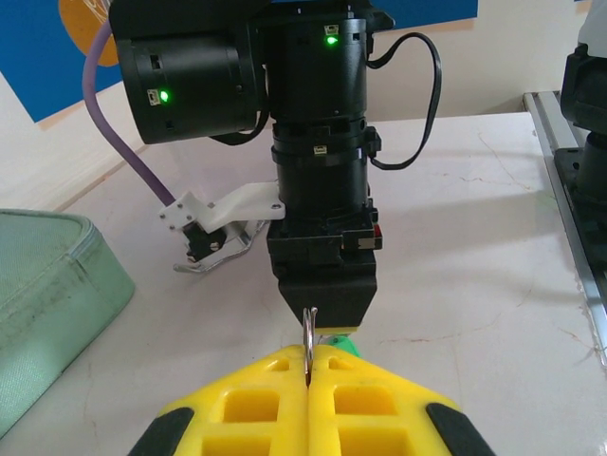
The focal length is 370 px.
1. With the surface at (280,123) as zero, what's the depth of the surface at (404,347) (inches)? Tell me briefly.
My estimate is 3.6 in.
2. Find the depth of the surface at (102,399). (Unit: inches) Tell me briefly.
That's 11.9 in.
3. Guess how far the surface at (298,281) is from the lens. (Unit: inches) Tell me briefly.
Its depth is about 8.5 in.
